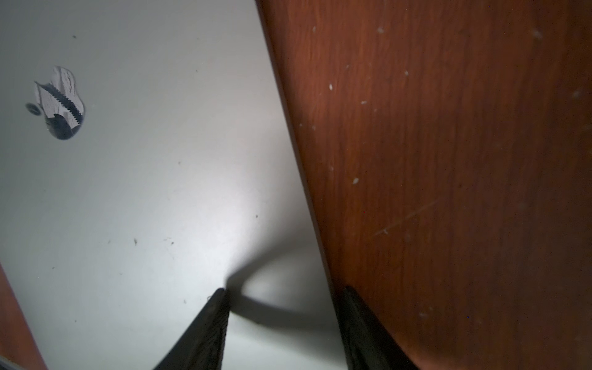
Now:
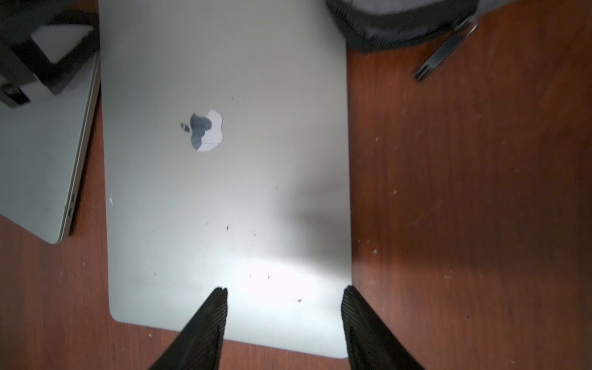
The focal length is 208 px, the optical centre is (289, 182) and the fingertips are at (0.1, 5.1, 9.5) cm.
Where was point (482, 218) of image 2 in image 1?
[503, 234]
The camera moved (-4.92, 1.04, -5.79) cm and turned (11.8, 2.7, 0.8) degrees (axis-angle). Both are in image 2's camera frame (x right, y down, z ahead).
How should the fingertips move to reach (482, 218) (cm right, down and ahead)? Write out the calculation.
Match in image 1: (503, 234)
Lens distortion: small
Without the rotation = (503, 234) rotated by (-11.8, -2.7, -0.8) degrees = (499, 276)
Parallax in y = 276 − 218 = 58 px
Pixels from centre = 276 − 182 = 94 px
Depth = (focal length × move down − pixels from centre × move ahead) ÷ parallax = (208 × 1.04 − 94 × (-5.79)) ÷ 58 = (216.32 − (-544.26)) ÷ 58 = 760.58 ÷ 58 = 13.1 cm
Right of the camera ≈ 12.3 cm
Down from the camera ≈ 2.1 cm
From the fingertips = (right, down, depth) − fingertips = (12.3, 2.1, 13.1) − (0.1, 5.1, 9.5) = (12.2, -3.0, 3.6) cm
Between the fingers? no
